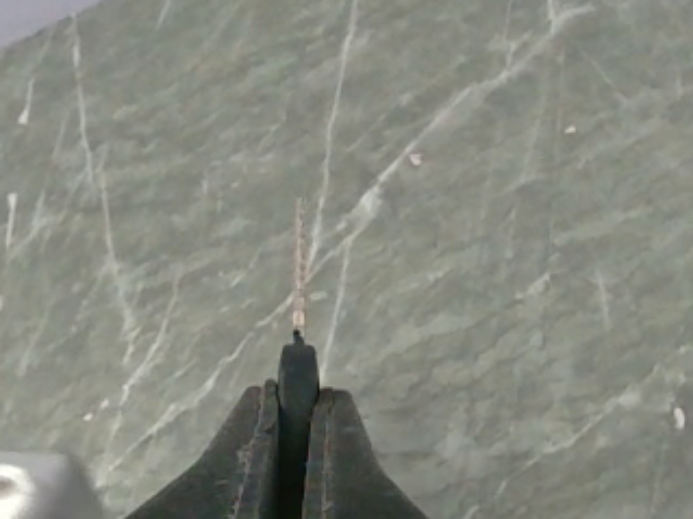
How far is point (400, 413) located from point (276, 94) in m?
0.23

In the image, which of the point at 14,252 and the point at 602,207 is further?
the point at 14,252

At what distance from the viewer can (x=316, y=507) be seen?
0.09 m

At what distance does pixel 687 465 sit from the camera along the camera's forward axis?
1.109 feet

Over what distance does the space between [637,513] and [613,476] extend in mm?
16

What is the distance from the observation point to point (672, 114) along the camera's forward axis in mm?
426

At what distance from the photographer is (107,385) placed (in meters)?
0.47

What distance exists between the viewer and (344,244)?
1.517 ft

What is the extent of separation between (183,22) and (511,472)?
39.2 centimetres

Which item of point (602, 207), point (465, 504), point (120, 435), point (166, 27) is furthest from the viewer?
point (166, 27)

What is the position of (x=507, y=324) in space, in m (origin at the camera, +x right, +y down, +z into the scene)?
(0.068, 0.028, 0.401)

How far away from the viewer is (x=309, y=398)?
13.5 cm

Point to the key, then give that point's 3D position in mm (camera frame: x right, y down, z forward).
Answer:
(294, 396), at (-8, 20, 135)

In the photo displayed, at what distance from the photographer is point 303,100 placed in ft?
1.74

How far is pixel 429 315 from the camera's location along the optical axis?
1.376 feet

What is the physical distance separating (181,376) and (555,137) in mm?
212

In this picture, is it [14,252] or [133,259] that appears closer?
[133,259]

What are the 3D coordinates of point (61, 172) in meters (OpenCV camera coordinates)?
(-0.178, -0.054, 0.589)
